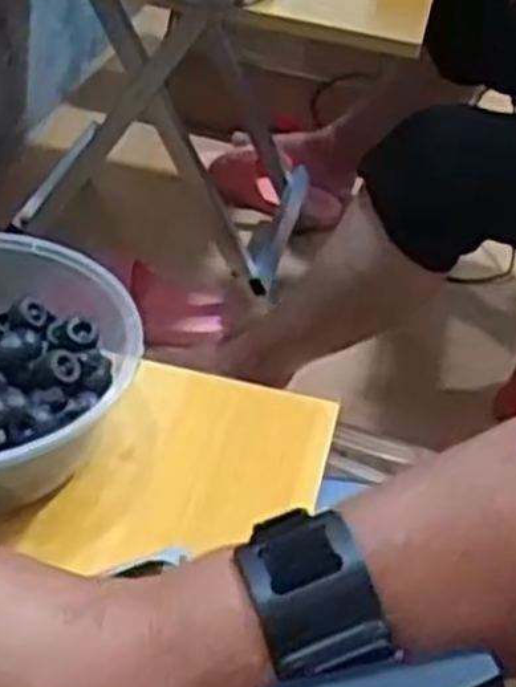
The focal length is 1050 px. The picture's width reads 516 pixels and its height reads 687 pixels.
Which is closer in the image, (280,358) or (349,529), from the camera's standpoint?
(349,529)

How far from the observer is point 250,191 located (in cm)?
150.6

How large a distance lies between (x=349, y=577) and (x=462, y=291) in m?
1.097

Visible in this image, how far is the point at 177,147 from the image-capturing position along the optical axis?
123.1cm

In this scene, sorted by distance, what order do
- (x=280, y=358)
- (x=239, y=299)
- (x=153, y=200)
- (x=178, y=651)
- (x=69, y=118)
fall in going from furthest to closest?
(x=69, y=118)
(x=153, y=200)
(x=239, y=299)
(x=280, y=358)
(x=178, y=651)

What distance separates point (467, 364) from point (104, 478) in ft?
3.078

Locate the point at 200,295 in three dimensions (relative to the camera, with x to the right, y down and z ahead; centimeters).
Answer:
(-7.2, -6.2, 132.3)

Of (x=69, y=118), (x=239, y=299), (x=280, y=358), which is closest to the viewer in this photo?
(x=280, y=358)

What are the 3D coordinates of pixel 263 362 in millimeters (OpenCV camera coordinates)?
(6, 20, 1141)

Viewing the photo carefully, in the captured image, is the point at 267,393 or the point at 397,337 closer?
the point at 267,393

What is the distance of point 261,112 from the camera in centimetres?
163.9

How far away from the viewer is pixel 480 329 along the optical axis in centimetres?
134.1

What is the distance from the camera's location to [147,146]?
1.561 m

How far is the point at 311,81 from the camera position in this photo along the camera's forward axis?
156.8 centimetres

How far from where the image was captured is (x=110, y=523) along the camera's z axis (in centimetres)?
45.2

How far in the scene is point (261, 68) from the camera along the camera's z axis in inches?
60.34

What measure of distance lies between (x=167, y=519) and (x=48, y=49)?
1.220 metres

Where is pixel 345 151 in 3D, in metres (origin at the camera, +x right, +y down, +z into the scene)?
(0.128, -0.279, 1.505)

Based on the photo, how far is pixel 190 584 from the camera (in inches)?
13.23

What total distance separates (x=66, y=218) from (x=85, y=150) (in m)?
0.094

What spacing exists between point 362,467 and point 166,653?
0.561 metres

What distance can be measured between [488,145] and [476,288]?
1.838 ft

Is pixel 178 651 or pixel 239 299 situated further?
pixel 239 299
